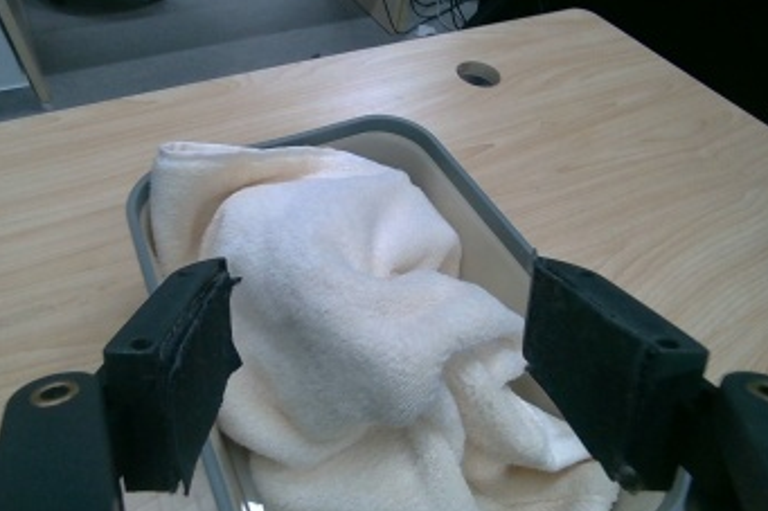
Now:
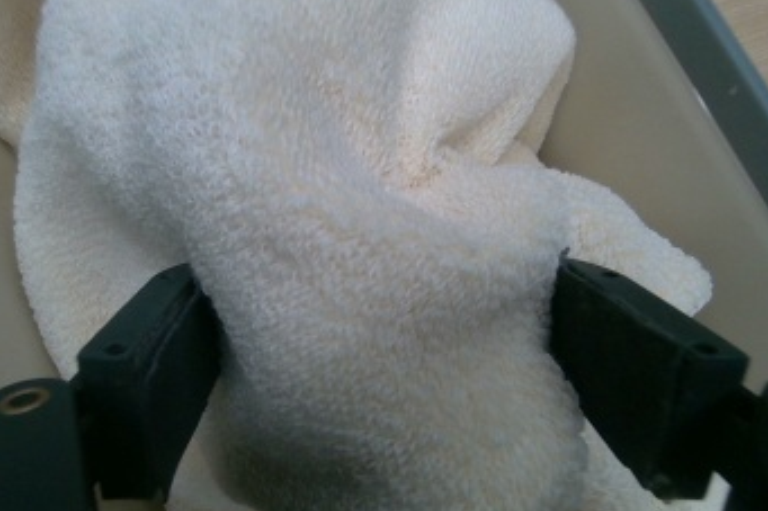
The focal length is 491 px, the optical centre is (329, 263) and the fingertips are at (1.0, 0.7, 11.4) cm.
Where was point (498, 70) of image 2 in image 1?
[417, 245]
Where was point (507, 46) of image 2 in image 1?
[421, 235]
